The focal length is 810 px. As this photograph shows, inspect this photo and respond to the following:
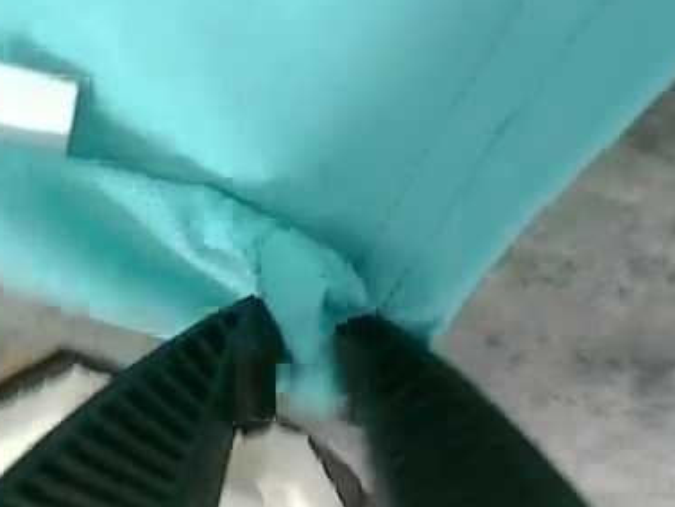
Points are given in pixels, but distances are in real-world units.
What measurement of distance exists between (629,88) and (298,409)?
0.446ft

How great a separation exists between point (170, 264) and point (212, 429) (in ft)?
0.172

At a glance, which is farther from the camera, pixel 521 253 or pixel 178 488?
pixel 521 253

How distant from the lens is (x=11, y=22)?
0.415ft

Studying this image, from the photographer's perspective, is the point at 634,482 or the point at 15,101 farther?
the point at 634,482

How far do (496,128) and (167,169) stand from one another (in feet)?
0.192

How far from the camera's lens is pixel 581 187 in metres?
0.142

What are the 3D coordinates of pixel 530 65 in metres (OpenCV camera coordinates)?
(0.028, -0.027, 0.117)

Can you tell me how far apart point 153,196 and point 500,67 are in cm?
6.6

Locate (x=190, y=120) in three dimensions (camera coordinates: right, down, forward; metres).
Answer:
(-0.025, -0.023, 0.136)

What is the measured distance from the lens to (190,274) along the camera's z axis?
6.05 inches

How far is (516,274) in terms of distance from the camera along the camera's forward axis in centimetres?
16.4

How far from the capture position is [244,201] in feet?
0.482

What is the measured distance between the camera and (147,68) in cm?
12.9

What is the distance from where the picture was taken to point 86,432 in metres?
0.098

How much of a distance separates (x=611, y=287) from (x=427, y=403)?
0.070 m

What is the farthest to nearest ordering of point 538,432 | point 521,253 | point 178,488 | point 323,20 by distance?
point 538,432
point 521,253
point 323,20
point 178,488

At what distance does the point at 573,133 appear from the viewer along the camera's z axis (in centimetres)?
12.2

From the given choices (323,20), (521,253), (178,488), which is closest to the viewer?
(178,488)

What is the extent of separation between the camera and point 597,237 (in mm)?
151

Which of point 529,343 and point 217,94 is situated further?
point 529,343

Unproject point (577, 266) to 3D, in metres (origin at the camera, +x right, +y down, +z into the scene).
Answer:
(0.046, 0.002, 0.159)

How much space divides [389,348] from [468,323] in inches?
2.47
